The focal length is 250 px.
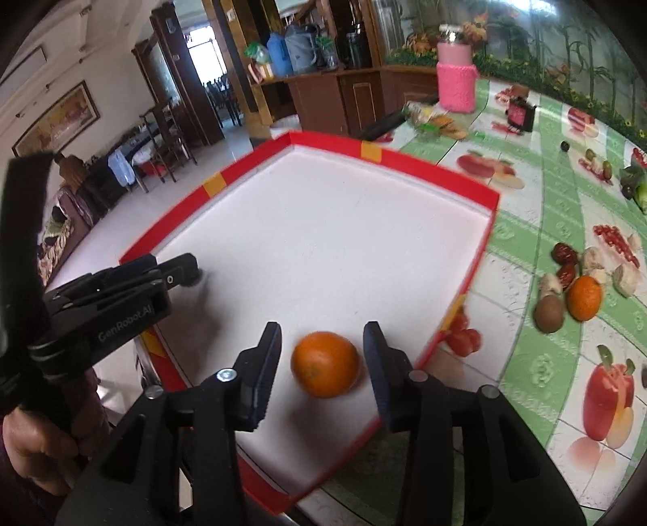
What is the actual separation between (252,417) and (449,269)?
150 mm

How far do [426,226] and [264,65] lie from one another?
6.183 feet

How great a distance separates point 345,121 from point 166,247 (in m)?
1.412

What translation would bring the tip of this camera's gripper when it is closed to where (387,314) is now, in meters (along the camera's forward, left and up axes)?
(0.017, -0.040, 0.008)

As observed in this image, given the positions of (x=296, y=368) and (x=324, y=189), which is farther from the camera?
(x=324, y=189)

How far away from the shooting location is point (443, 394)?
0.064 meters

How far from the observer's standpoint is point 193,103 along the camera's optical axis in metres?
2.540

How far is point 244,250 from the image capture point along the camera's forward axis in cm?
20.1

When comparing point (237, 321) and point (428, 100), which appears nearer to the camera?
point (237, 321)

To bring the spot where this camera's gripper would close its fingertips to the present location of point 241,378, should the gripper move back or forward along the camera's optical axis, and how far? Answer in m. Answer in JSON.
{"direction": "back", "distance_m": 0.052}

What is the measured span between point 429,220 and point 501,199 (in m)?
0.098

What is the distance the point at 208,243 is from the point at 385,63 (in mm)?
1451

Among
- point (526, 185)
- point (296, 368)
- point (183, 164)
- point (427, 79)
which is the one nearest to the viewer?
point (296, 368)

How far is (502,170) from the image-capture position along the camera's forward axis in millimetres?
225

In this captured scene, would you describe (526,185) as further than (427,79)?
No

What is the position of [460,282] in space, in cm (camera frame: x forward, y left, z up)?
(14.9, -9.4, -1.1)

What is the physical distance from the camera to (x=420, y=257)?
0.167 meters

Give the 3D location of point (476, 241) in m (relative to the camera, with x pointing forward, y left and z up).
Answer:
(0.166, -0.122, 0.020)

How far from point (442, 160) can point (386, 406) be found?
285 millimetres

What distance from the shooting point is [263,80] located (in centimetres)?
144.6

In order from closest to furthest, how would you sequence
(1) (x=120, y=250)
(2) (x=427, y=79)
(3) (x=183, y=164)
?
(2) (x=427, y=79)
(1) (x=120, y=250)
(3) (x=183, y=164)

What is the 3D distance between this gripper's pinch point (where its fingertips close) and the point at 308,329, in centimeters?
2.2

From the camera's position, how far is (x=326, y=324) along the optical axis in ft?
0.490

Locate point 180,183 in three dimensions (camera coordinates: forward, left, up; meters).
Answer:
(2.372, 1.580, 0.934)

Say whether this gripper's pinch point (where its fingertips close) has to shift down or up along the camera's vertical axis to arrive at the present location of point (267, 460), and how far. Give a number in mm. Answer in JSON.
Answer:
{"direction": "down", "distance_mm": 70}

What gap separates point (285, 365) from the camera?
13.8 centimetres

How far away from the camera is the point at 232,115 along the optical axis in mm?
3357
